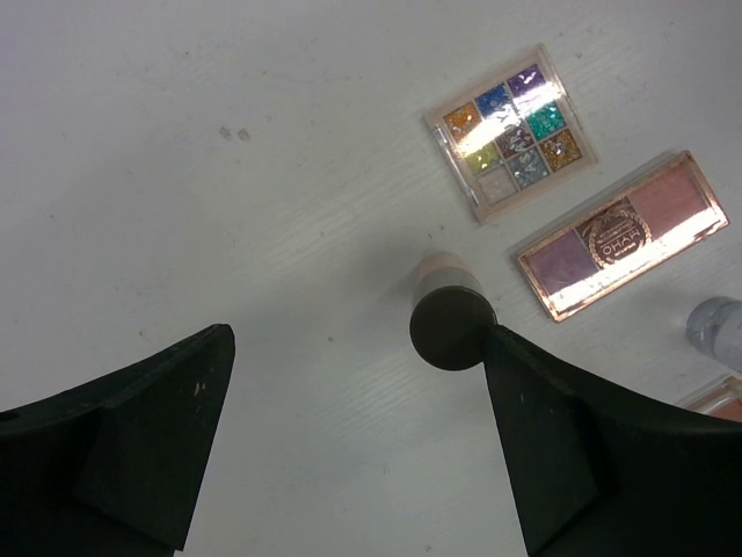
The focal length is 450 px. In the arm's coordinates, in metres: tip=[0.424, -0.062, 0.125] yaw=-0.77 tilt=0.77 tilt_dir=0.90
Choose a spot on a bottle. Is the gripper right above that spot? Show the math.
Bottle: pixel (714, 322)
Going straight down, the gripper lands at: (386, 287)
Error right in the image ≈ 0.175 m
Error up in the image ≈ -0.015 m
Image right, in the arm's axes = (cos(yaw), sin(yaw)) = (cos(-0.77), sin(-0.77)) = (0.718, -0.696)
Image up, in the arm's axes = (-sin(yaw), cos(yaw)) = (0.696, 0.718)
Move = error right * image right + error up * image up = 0.175 * (0.718, -0.696) + (-0.015) * (0.696, 0.718) = (0.115, -0.133) m
Goal = tip + move = (0.424, -0.062) + (0.115, -0.133) = (0.539, -0.195) m
Length of the move = sqrt(0.115^2 + (-0.133)^2) = 0.176 m
Lined up (within 0.02 m)? 0.176 >= 0.02, so no
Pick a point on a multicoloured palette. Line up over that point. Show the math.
Multicoloured palette: pixel (511, 138)
Going straight down, the gripper lands at: (386, 287)
Error right in the image ≈ 0.070 m
Error up in the image ≈ 0.083 m
Image right, in the arm's axes = (cos(yaw), sin(yaw)) = (cos(-0.77), sin(-0.77)) = (0.718, -0.696)
Image up, in the arm's axes = (-sin(yaw), cos(yaw)) = (0.696, 0.718)
Move = error right * image right + error up * image up = 0.070 * (0.718, -0.696) + 0.083 * (0.696, 0.718) = (0.108, 0.011) m
Goal = tip + move = (0.424, -0.062) + (0.108, 0.011) = (0.532, -0.051) m
Length of the move = sqrt(0.108^2 + 0.011^2) = 0.109 m
Already lined up (within 0.02 m)? 0.109 >= 0.02, so no
